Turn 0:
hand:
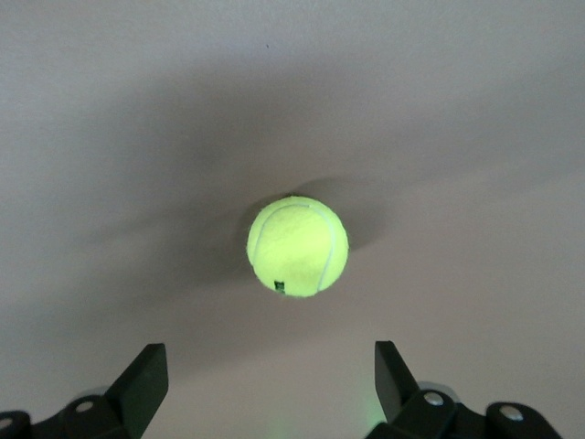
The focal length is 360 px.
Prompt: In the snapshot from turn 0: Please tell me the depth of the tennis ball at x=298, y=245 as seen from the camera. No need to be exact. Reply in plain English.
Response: That's 213 millimetres.

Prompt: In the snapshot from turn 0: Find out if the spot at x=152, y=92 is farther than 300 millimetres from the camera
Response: no

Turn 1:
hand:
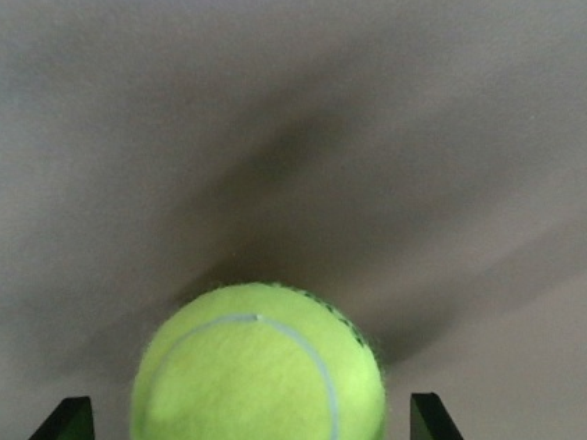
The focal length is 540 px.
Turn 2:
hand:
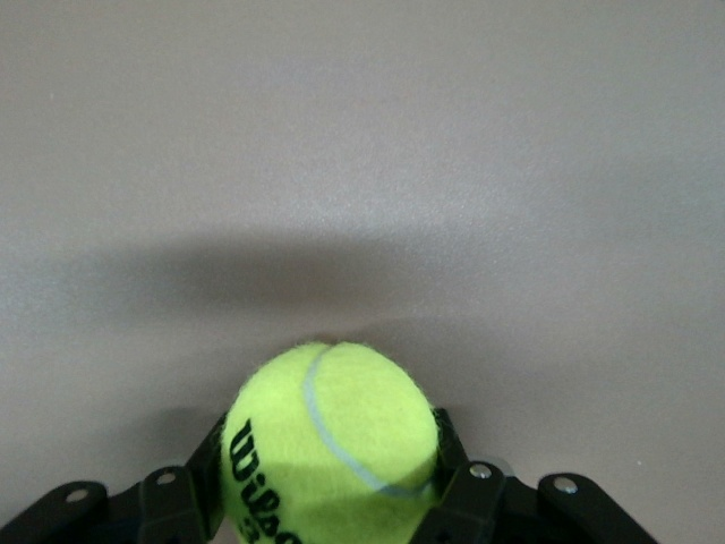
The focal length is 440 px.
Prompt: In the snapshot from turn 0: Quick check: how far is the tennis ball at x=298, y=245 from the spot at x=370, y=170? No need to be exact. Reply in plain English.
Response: Looks like 82 millimetres.

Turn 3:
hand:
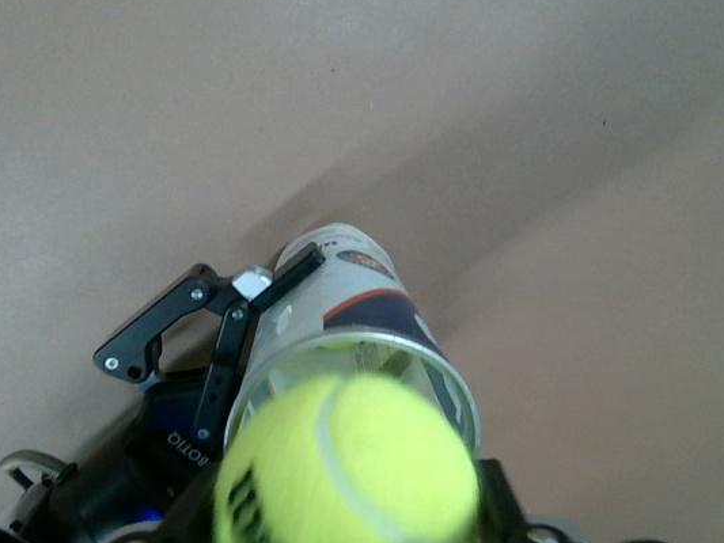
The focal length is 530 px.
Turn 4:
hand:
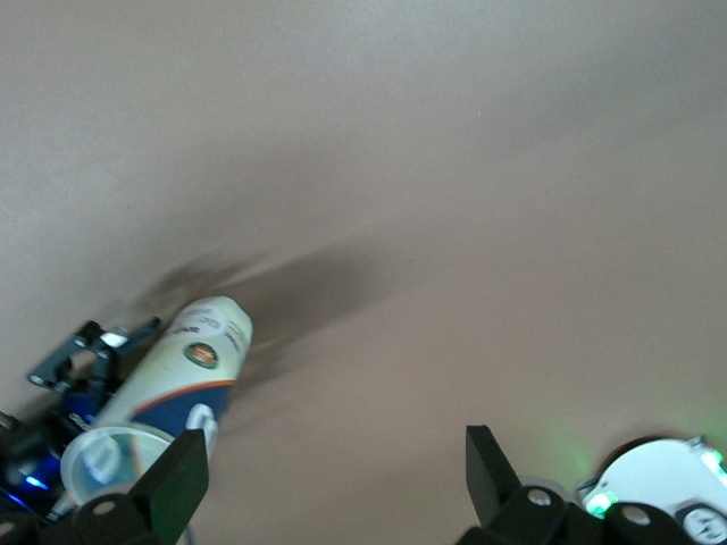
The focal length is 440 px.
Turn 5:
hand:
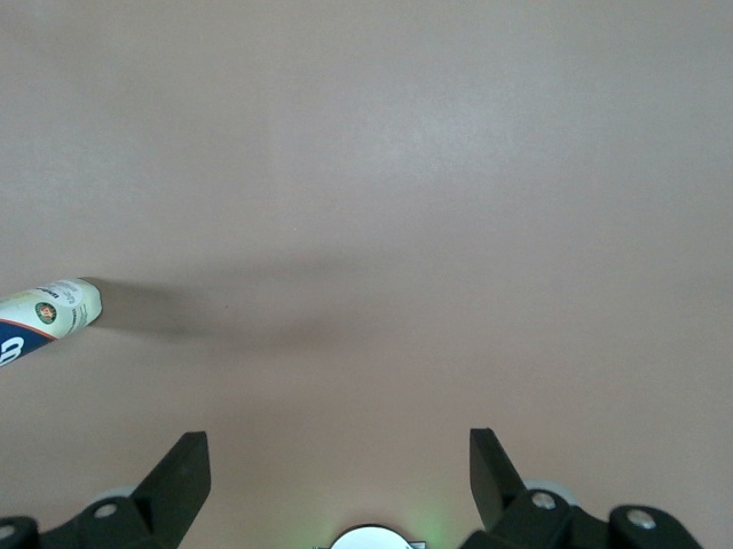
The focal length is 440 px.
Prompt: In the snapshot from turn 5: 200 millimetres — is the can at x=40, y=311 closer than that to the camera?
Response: no

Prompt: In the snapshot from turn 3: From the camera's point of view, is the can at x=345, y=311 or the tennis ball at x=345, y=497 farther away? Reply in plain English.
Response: The can is the more distant one.

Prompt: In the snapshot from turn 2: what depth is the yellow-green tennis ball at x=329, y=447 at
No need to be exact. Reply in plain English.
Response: Its depth is about 114 millimetres.

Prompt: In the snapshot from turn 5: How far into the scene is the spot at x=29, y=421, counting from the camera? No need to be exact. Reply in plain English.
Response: The spot at x=29, y=421 sits about 678 millimetres away.

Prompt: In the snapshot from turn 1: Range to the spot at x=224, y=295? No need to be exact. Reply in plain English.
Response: Roughly 142 millimetres from the viewpoint.

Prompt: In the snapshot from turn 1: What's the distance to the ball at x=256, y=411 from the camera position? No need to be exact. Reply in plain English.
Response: Roughly 121 millimetres from the viewpoint.

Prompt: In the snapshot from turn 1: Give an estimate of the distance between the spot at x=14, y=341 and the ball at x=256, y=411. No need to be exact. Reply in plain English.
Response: About 92 millimetres apart.

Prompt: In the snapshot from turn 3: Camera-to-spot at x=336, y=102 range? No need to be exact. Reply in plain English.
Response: It's roughly 321 millimetres from the lens.

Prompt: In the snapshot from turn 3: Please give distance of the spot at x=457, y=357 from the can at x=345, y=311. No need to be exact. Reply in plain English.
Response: 221 millimetres

